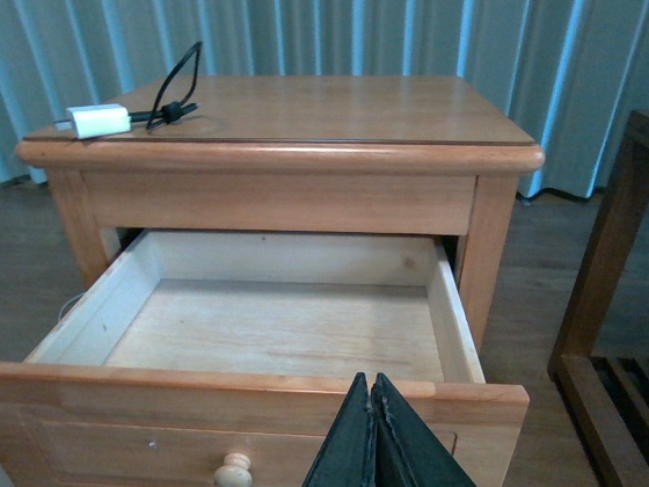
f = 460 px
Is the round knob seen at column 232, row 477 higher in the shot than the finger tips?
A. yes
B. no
B. no
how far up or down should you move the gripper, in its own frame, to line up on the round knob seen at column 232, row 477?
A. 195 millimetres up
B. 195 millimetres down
B. 195 millimetres down
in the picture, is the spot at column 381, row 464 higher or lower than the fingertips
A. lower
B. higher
A. lower
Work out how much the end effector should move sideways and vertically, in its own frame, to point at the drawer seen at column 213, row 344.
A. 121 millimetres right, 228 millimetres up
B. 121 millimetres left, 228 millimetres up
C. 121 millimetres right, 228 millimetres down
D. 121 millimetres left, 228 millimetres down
D. 121 millimetres left, 228 millimetres down
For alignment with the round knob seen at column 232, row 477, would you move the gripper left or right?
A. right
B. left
B. left
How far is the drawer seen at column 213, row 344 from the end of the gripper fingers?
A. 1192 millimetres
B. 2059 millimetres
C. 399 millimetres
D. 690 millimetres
C. 399 millimetres
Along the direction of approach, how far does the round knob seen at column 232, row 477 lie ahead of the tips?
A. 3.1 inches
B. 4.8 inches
B. 4.8 inches
